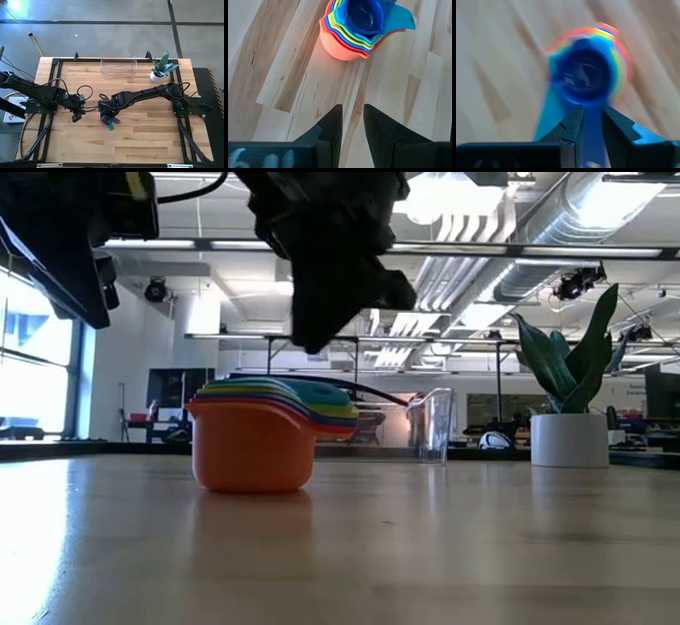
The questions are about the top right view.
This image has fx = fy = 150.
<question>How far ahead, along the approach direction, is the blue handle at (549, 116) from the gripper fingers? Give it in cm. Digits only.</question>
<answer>3.4</answer>
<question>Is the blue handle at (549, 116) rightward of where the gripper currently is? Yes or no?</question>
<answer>No</answer>
